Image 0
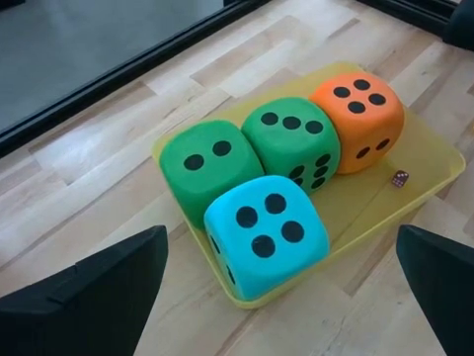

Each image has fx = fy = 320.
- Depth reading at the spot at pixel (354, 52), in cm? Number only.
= 47.9
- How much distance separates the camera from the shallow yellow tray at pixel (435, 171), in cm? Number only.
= 35.6
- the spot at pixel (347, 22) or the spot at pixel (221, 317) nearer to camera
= spot at pixel (221, 317)
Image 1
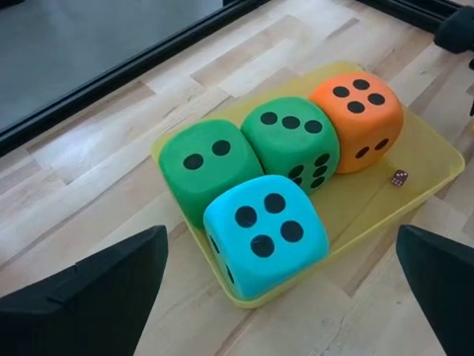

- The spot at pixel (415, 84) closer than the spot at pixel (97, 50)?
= Yes.
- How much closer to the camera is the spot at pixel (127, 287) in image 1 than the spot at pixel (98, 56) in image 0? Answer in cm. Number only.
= 192.6
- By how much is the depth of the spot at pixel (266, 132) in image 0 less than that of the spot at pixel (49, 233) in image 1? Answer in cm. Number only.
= 4.8
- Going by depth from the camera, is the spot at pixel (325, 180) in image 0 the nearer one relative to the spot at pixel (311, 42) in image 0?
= Yes.
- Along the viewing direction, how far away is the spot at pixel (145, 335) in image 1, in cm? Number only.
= 28.4
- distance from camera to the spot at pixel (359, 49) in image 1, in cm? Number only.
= 48.3
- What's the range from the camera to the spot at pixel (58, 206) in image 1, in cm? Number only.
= 36.2
